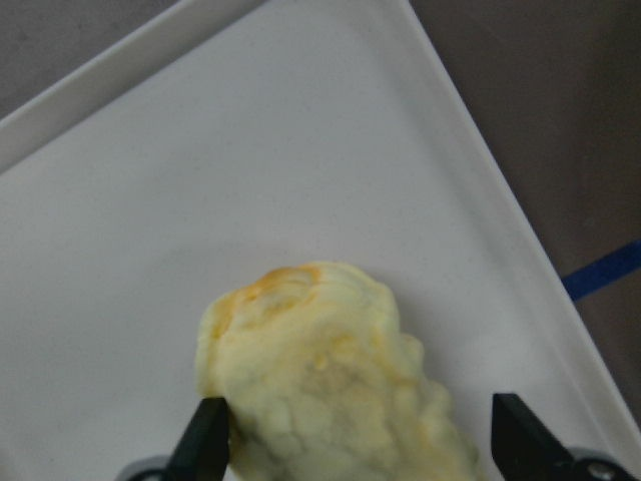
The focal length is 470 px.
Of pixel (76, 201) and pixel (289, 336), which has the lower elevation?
pixel (76, 201)
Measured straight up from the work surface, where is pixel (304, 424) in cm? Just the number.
4.4
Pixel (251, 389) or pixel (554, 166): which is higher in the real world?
pixel (251, 389)
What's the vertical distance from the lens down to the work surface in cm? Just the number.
16.6
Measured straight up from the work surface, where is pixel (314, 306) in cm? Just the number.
3.8
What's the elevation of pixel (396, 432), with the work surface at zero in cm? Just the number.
4.4
